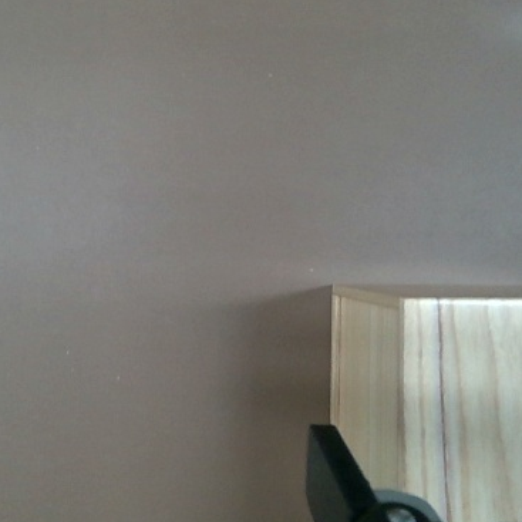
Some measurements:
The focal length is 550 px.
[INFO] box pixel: (x=489, y=398)
